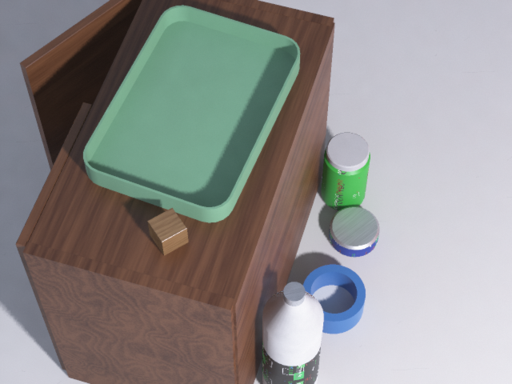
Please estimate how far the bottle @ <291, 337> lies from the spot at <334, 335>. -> ~0.28 m
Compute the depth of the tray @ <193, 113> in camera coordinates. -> ~1.61 m
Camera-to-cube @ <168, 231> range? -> ~1.47 m
